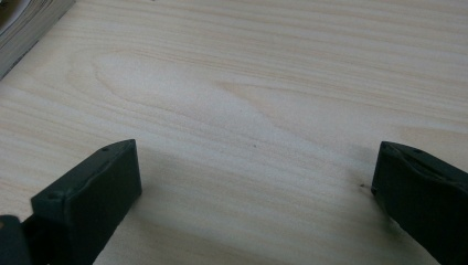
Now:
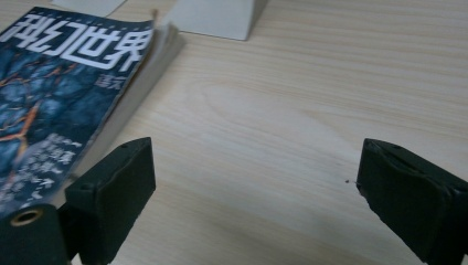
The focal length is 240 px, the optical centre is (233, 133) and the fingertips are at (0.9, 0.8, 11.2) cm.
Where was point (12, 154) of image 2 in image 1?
out of view
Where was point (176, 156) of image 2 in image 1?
[44, 148]
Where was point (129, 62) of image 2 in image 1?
out of view
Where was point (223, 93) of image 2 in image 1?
[118, 63]
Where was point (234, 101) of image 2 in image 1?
[132, 73]
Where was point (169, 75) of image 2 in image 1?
[48, 42]
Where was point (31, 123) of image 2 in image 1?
out of view
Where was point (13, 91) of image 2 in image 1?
out of view
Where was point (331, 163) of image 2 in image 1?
[247, 146]
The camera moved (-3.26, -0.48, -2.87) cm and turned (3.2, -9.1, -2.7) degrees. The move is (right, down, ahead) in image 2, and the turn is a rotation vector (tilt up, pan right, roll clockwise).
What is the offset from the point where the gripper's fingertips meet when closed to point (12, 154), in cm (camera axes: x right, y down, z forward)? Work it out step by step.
Match in image 1: out of view, so can't triangulate
Depth by eye: about 15.3 cm
Right of the camera = (x - centre x) * depth / focal length = (12 - 233) * 15.3 / 240 = -14.1 cm
Down from the camera = (y - centre y) * depth / focal length = (154 - 133) * 15.3 / 240 = 1.3 cm
Offset = (right, down, depth) - fingertips = (-14.1, 1.3, 15.3) - (0.9, 0.8, 11.2) = (-15.0, 0.5, 4.1) cm
If I closed now, would that point be between the fingertips? no
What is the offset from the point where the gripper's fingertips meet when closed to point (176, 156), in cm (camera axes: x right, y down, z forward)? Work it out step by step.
Match in image 1: (44, 148)
Lens distortion: small
Corrected for the turn = (44, 148) rotated by (-3.2, 9.1, 2.7) degrees = (98, 152)
Shift in x = 98 - 176 = -78 px
Pixels from centre = 98 - 233 = -135 px
Depth = (focal length * move right - pixels from centre * move ahead) / shift = (240 * (-3.26) - (-135) * (-2.87)) / (-78) = (-782.4 - 387.45) / (-78) = -1169.85 / (-78) = 15.0 cm
Right of the camera = (x - centre x) * depth / focal length = (176 - 233) * 15.0 / 240 = -3.6 cm
Down from the camera = (y - centre y) * depth / focal length = (156 - 133) * 15.0 / 240 = 1.4 cm
Offset = (right, down, depth) - fingertips = (-3.6, 1.4, 15.0) - (0.9, 0.8, 11.2) = (-4.5, 0.6, 3.8) cm
If I closed now, would that point be between the fingertips? no
